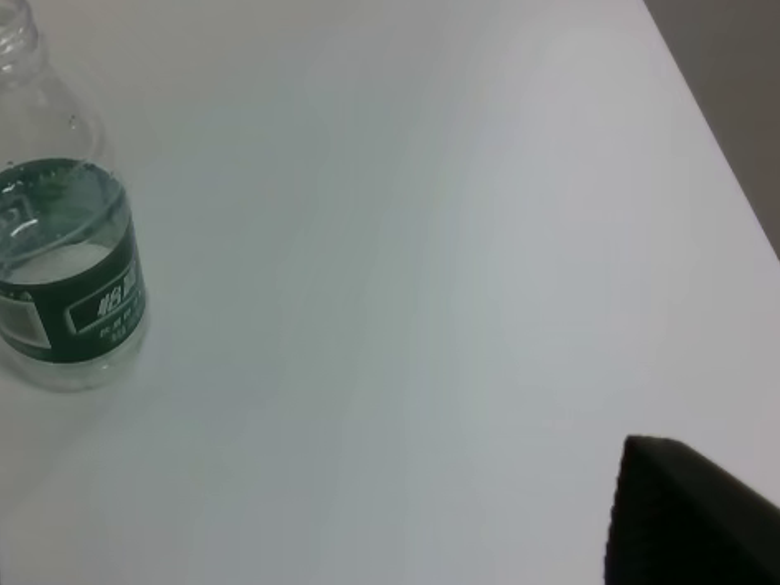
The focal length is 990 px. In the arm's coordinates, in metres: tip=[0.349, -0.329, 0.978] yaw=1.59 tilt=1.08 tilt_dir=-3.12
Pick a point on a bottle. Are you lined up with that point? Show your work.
Bottle: at (37, 222)
Spot straight below the gripper: below the picture
Gap right in the picture ≈ -0.082 m
Gap up in the picture ≈ 0.171 m
Picture right, in the arm's axes = (cos(yaw), sin(yaw)) = (cos(1.59), sin(1.59)) = (-0.019, 1.000)
Picture up, in the arm's axes = (-sin(yaw), cos(yaw)) = (-1.000, -0.019)
Move = gap right × picture right + gap up × picture up = -0.082 × (-0.019, 1.000) + 0.171 × (-1.000, -0.019) = (-0.169, -0.085) m
New position = tip + move = (0.349, -0.329) + (-0.169, -0.085) = (0.180, -0.414) m
Length of the move = √((-0.169)² + (-0.085)²) = 0.189 m
Lined up (within 0.02 m)? 0.189 ≥ 0.02, so no
